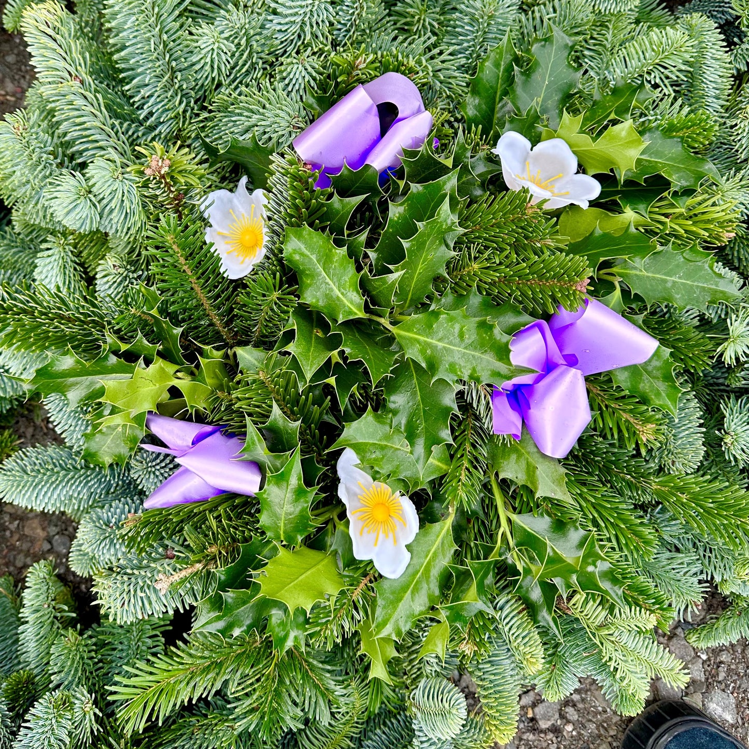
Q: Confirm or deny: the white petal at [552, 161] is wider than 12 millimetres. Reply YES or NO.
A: YES.
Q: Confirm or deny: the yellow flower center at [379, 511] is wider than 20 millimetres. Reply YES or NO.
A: YES.
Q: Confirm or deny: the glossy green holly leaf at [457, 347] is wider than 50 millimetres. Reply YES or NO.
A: NO.
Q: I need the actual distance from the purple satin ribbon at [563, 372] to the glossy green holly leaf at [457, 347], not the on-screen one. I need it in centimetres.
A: About 7.7 centimetres, straight-line.
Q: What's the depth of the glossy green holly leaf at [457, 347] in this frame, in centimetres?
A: Estimated at 46.0 centimetres.
